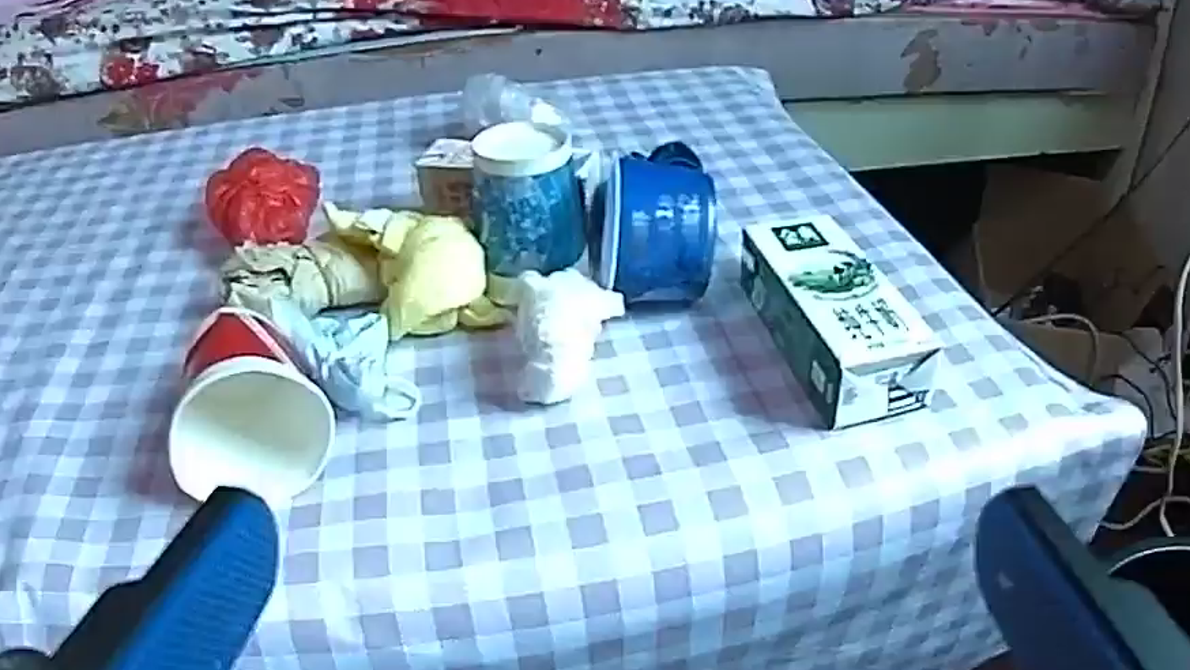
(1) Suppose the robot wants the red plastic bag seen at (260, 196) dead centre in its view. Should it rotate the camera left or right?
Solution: left
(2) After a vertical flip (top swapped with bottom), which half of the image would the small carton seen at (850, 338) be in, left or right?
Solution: right
